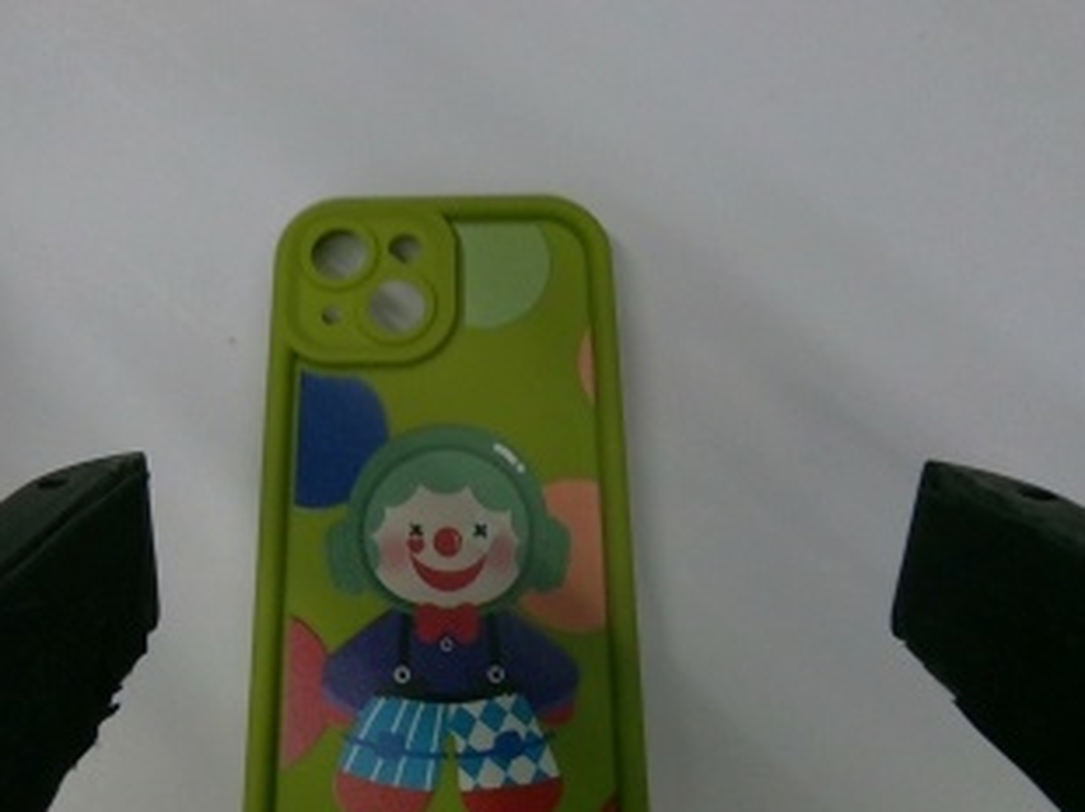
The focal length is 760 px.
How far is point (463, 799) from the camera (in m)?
0.141
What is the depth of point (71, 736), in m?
0.072
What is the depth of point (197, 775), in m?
0.153
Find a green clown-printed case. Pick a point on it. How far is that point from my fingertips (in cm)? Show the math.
Where the fingertips would meet: at (507, 464), depth ≈ 11.2 cm
Green clown-printed case: at (449, 712), depth ≈ 14.5 cm
Ahead = object depth - fingertip depth = 14.5 - 11.2 = 3.3 cm
Right of the fingertips ≈ -0.8 cm
Down from the fingertips ≈ 4.9 cm
Total distance = sqrt(ahead^2 + right^2 + down^2) = sqrt(3.3^2 + (-0.8)^2 + 4.9^2) = 6.0 cm
